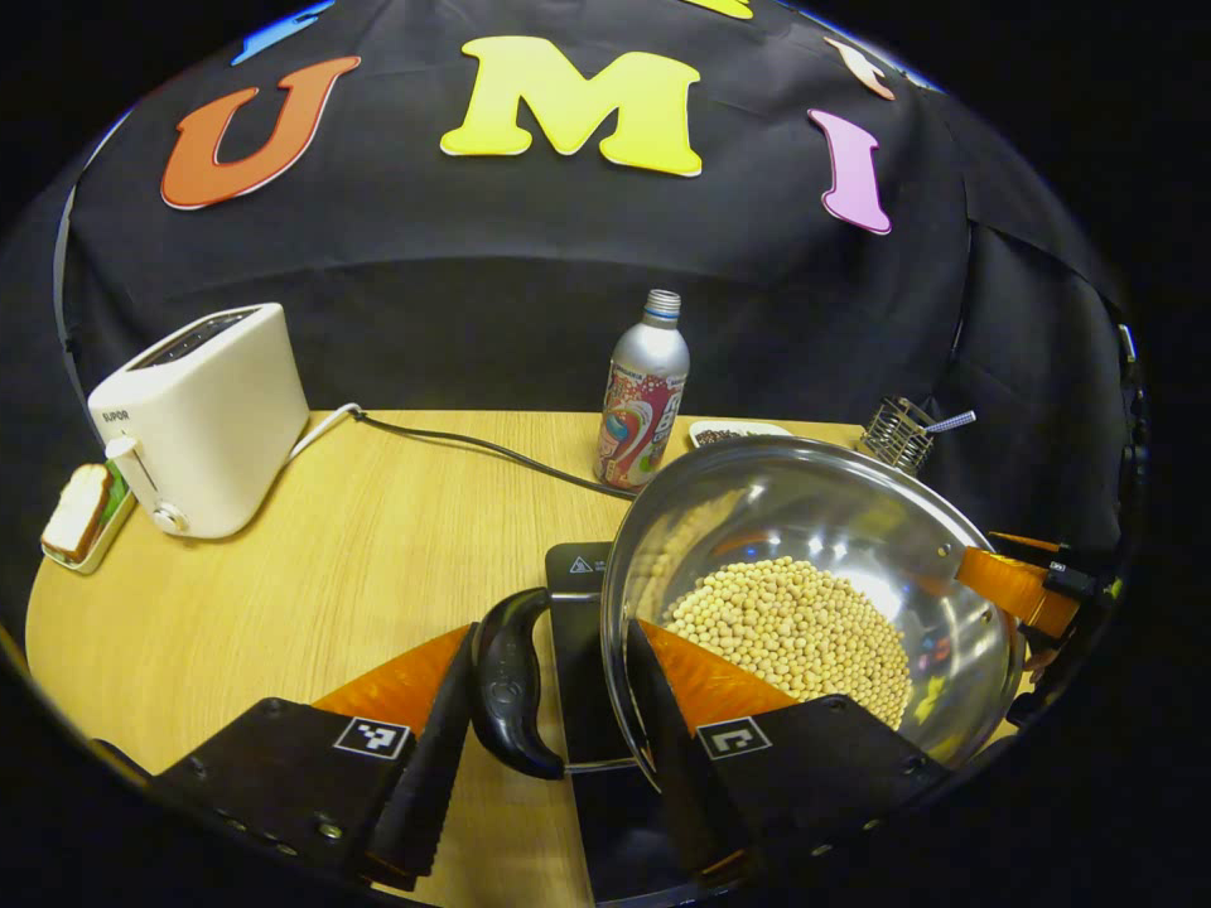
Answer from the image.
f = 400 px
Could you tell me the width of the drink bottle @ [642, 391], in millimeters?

I'd put it at 57 millimeters.

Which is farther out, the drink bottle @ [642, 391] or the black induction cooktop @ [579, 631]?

It would be the drink bottle.

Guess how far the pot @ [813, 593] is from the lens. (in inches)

The pot @ [813, 593] sits about 7.5 inches away.

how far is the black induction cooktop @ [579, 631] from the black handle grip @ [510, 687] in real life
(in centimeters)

Straight line: 7.8 centimeters.

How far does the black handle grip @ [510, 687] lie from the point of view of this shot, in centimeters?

The depth is 10.1 centimeters.

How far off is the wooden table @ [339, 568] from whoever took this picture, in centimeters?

Somewhere near 24.5 centimeters.

